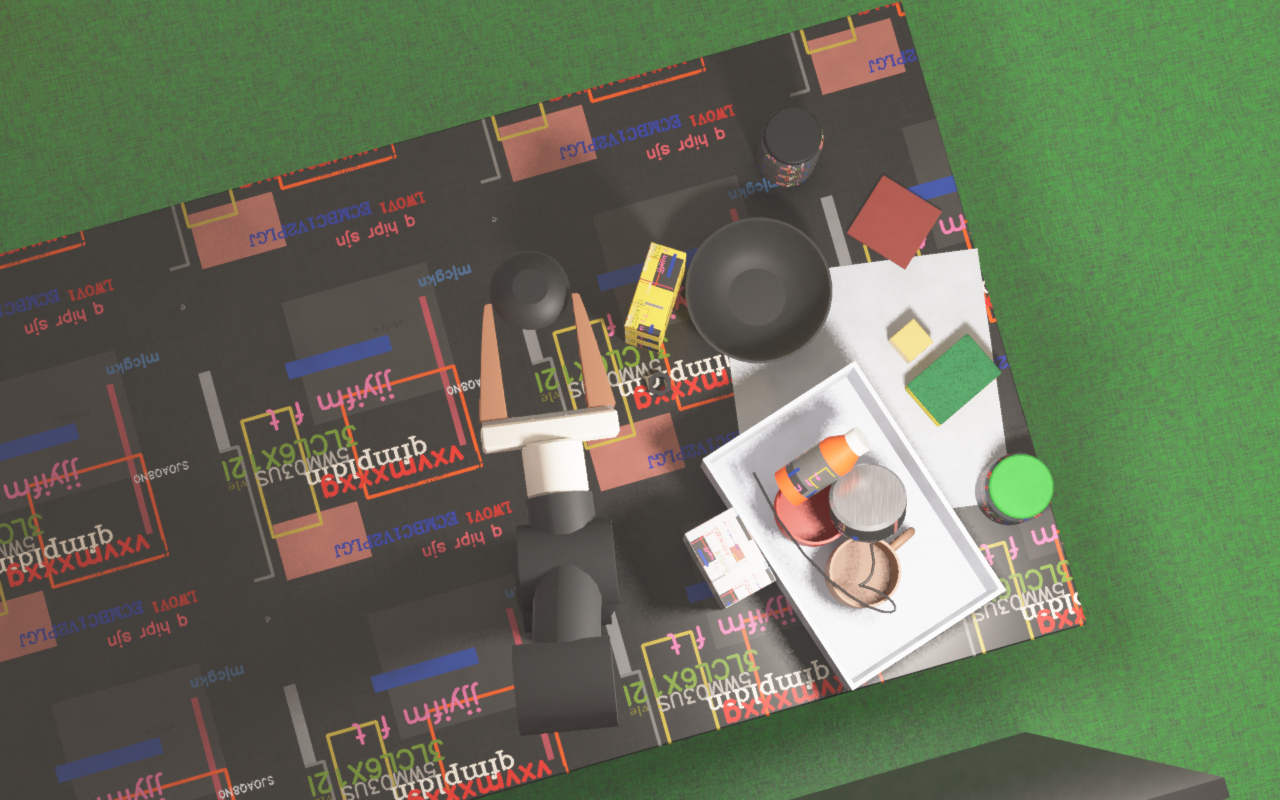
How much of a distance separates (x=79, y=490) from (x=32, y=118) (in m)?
1.13

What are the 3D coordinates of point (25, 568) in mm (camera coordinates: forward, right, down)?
(3171, -699, 192)

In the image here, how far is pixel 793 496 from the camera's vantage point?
10.030 feet

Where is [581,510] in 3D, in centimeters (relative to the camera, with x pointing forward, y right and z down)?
(279.0, -5.9, 11.1)

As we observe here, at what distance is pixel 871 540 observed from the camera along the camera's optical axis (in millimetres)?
3052

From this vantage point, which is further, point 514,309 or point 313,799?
point 313,799

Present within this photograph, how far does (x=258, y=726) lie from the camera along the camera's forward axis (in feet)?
10.35

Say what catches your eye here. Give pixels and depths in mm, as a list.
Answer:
- mug [857,569]: 3162 mm
- tile [894,222]: 3198 mm

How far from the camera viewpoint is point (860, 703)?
406.4 centimetres

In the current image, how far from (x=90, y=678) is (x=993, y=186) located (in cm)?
163.0

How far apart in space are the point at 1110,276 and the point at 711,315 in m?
1.13

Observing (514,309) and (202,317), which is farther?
(202,317)

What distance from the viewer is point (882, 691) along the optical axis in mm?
4065

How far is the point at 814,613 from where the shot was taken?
3161mm

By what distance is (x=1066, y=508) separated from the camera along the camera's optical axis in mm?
4088

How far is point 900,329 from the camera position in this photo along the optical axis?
3.19 meters

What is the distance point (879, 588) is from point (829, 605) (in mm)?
60
